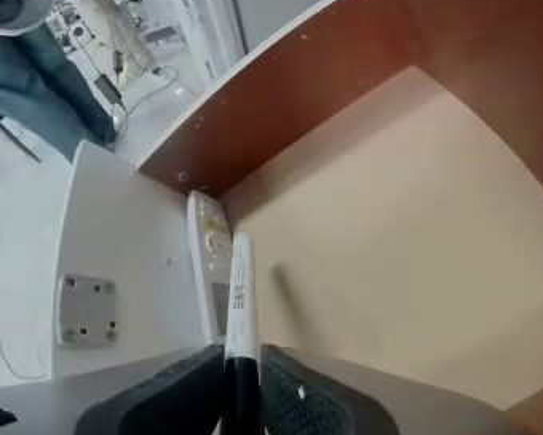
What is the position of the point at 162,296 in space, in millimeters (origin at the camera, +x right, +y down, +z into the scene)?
(-76, 56, 154)

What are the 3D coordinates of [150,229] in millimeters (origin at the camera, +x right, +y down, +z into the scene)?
(-95, 9, 176)

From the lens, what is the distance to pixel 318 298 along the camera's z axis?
0.594ft

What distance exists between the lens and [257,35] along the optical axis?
1.549 feet

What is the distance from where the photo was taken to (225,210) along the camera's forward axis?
0.842 feet

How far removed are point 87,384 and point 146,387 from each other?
0.02 m

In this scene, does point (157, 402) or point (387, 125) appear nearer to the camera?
point (157, 402)

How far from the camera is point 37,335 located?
25.30 inches

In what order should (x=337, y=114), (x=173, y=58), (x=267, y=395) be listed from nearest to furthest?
(x=267, y=395), (x=337, y=114), (x=173, y=58)

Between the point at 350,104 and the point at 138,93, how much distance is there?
1.56 meters

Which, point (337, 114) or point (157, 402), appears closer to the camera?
point (157, 402)

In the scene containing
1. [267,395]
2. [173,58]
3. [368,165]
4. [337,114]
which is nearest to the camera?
[267,395]

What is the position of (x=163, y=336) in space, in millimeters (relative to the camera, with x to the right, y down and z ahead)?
(-71, 80, 140)

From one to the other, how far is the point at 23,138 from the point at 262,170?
2229 mm

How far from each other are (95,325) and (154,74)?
69.16 inches

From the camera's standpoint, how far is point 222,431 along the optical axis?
3.30 inches

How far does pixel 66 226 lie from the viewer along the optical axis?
11.3cm

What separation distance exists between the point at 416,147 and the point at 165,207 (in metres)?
0.22

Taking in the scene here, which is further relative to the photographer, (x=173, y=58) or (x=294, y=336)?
(x=173, y=58)

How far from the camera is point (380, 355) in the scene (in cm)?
14.7

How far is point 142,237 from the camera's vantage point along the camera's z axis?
165 mm

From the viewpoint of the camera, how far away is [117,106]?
127.6 centimetres

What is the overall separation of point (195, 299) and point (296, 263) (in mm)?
88
